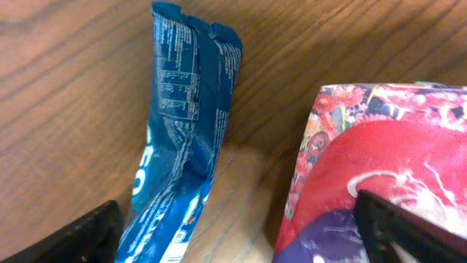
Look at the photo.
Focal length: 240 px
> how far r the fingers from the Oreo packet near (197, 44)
around 3.7 in
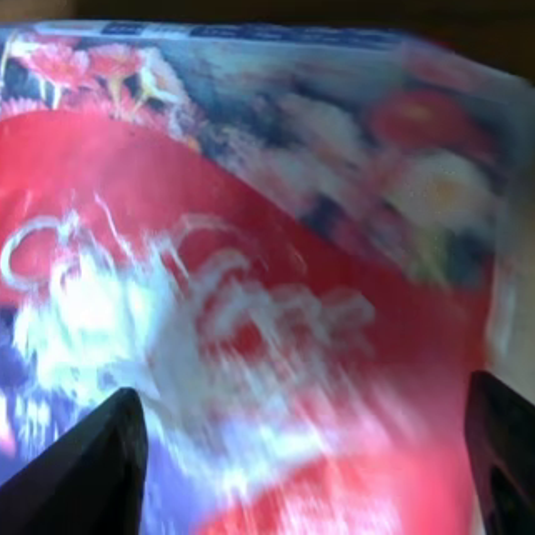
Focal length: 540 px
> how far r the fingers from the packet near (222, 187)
around 1.9 in
